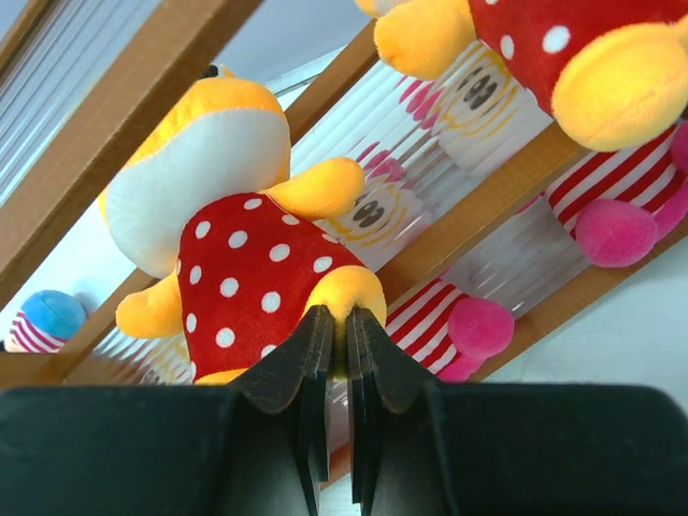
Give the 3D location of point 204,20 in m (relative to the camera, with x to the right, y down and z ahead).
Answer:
(-0.033, -0.057, 0.102)

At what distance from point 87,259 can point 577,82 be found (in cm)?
66.3

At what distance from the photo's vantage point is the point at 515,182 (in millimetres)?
190

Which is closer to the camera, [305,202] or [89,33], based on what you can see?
[89,33]

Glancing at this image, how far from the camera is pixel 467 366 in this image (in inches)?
10.81

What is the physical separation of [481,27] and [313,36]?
0.353 metres

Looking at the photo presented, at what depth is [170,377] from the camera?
1.095 ft

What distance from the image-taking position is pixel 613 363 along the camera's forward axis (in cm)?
28.8

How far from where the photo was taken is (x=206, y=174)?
19.3 cm

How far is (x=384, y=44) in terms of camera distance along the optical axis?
0.562 feet

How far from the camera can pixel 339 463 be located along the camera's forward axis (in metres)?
0.345

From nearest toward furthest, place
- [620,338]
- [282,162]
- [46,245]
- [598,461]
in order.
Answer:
[598,461]
[46,245]
[282,162]
[620,338]

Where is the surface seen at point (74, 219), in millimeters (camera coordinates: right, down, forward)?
(-80, -11, 126)

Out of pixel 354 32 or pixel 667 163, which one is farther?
pixel 354 32

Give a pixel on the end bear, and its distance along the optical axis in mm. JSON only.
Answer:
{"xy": [559, 54], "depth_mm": 139}

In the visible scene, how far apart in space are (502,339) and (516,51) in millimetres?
158

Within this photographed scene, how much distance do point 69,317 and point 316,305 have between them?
539 mm

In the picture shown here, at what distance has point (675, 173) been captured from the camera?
235 millimetres
